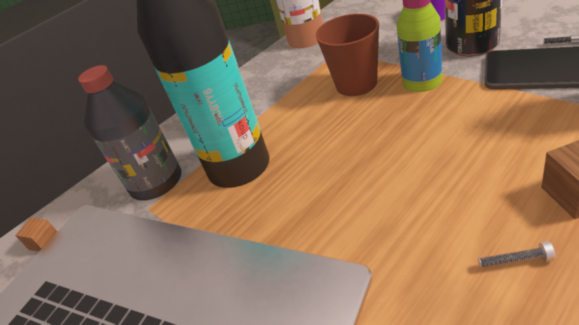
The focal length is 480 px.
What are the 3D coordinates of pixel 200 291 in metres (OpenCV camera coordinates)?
(-0.078, 0.113, 0.423)

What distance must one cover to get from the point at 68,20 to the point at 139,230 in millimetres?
1100

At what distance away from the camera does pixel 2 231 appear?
1.439 metres

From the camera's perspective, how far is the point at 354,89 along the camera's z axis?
599 mm

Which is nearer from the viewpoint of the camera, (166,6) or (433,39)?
(166,6)

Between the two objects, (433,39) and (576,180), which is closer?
(576,180)

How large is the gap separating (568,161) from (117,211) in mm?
443

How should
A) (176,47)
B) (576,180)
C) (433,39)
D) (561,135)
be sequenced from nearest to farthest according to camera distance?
(576,180)
(176,47)
(561,135)
(433,39)

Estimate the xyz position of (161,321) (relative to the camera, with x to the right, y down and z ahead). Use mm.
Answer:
(-108, 135, 409)

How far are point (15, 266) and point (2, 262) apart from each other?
0.90 inches

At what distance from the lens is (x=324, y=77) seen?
65.7 centimetres

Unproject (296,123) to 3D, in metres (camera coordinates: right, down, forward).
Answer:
(0.009, -0.048, 0.594)

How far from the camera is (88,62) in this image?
4.766ft

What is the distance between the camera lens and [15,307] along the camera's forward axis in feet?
1.513

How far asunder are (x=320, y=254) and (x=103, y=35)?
1268 mm

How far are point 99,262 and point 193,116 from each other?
17.3 cm

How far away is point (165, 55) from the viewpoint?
42.8 cm

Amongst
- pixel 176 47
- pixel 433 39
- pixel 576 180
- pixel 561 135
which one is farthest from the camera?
pixel 433 39

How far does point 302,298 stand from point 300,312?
1.3cm

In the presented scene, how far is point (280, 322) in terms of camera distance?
0.382 m

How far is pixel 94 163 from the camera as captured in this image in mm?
1576

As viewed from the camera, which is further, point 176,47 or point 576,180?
point 176,47

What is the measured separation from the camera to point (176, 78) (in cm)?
44.2
